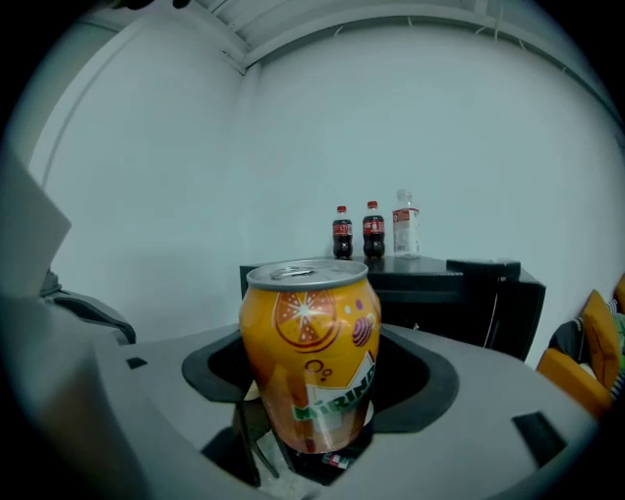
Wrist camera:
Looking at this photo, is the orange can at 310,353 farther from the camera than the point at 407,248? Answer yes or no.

No.

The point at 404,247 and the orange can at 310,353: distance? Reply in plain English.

Between the point at 404,247 and the orange can at 310,353, the distance is 35.7 centimetres.

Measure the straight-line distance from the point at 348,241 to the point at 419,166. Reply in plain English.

In the real scene, the point at 348,241 and the point at 419,166 are separated by 41.0 centimetres, point to point.

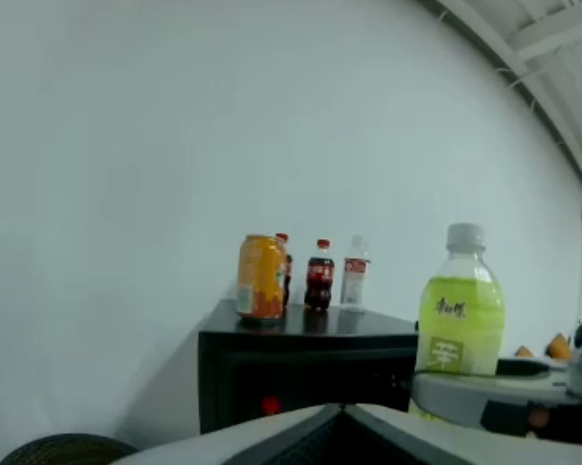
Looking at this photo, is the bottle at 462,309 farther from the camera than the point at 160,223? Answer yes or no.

No.

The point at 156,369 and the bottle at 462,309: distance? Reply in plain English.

Between the point at 156,369 and the bottle at 462,309, the distance is 69.2 centimetres.

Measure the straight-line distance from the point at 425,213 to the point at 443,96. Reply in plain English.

In the real scene, the point at 425,213 and the point at 443,96 are separated by 63.6 centimetres, point to point.

